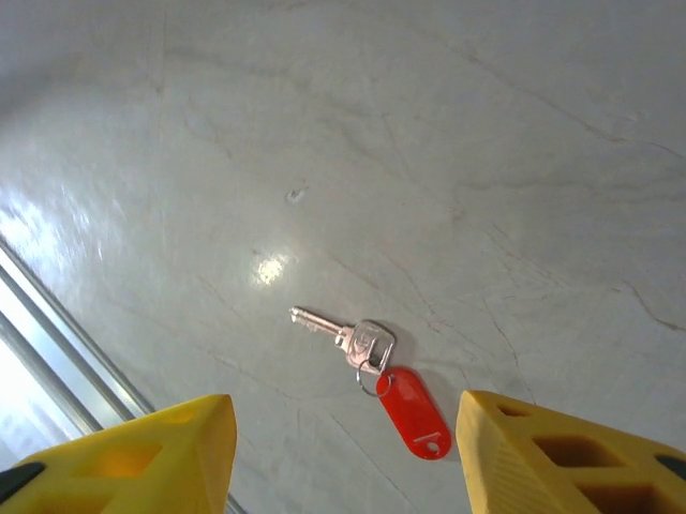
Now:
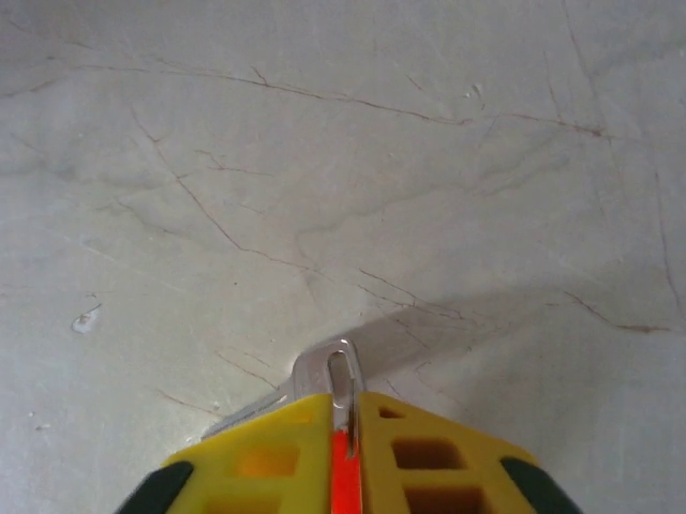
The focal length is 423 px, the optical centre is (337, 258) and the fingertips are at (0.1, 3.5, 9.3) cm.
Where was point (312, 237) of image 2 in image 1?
[467, 190]
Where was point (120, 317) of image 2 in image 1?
[319, 201]
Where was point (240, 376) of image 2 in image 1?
[388, 264]
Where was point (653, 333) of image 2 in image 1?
[678, 331]
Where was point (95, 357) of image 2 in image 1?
[297, 221]
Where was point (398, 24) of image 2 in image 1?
[600, 36]
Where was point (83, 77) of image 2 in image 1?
[327, 8]
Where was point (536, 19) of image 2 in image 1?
out of view
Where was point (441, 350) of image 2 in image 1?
[526, 292]
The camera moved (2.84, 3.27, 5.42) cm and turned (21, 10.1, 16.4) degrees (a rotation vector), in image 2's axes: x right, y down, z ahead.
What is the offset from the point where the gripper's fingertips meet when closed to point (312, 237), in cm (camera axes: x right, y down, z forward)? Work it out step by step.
Same point in image 1: (467, 190)
Lens distortion: small
With the camera's turn undone = (467, 190) rotated by (-21, -10.1, -16.4) degrees = (387, 322)
Disparity in y = 322 - 237 = 85 px
Pixels from centre = 322 - 258 = 64 px
Depth = (focal length * move down - pixels from centre * move ahead) / disparity = (423 * 3.27 - 64 * 5.42) / 85 = (1383.21 - 346.88) / 85 = 1036.33 / 85 = 12.2 cm
Right of the camera = (x - centre x) * depth / focal length = (312 - 337) * 12.2 / 423 = -0.7 cm
Down from the camera = (y - centre y) * depth / focal length = (237 - 258) * 12.2 / 423 = -0.6 cm
From the fingertips = (right, down, depth) - fingertips = (-0.7, -0.6, 12.2) - (0.1, 3.5, 9.3) = (-0.8, -4.1, 2.9) cm
Between the fingers? no
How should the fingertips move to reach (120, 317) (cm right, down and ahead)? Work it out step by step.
Same point in image 1: (319, 201)
Lens distortion: small
With the camera's turn undone = (319, 201) rotated by (-21, -10.1, -16.4) degrees = (249, 376)
Disparity in x = 249 - 120 = 129 px
Pixels from centre = 249 - 337 = -88 px
Depth = (focal length * move right - pixels from centre * move ahead) / disparity = (423 * 2.84 - (-88) * 5.42) / 129 = (1201.32 - (-476.96)) / 129 = 1678.28 / 129 = 13.0 cm
Right of the camera = (x - centre x) * depth / focal length = (120 - 337) * 13.0 / 423 = -6.7 cm
Down from the camera = (y - centre y) * depth / focal length = (317 - 258) * 13.0 / 423 = 1.8 cm
From the fingertips = (right, down, depth) - fingertips = (-6.7, 1.8, 13.0) - (0.1, 3.5, 9.3) = (-6.8, -1.7, 3.7) cm
Between the fingers? no
